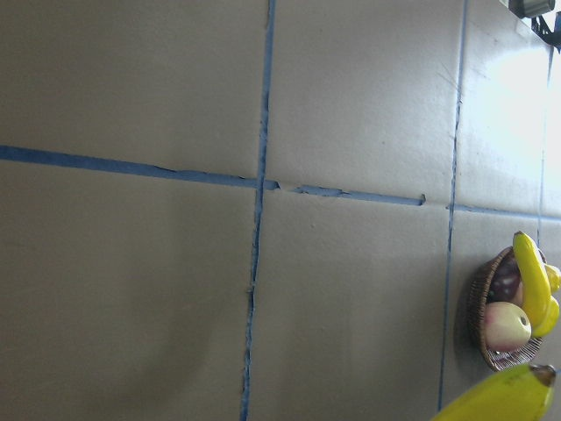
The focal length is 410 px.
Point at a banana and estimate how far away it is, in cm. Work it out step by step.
Location: (536, 300)
Endpoints: (526, 235), (540, 325)
Span in the image = √((540 − 526)² + (325 − 235)²) = 91 px
Physical span ≈ 15.5 cm
Distance from the camera = focal length × physical span ÷ span in the image = 410 × 15.5 ÷ 91 = 69.8 cm
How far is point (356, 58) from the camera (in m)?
0.51
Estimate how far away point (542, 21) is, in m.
1.02
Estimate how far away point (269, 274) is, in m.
0.43
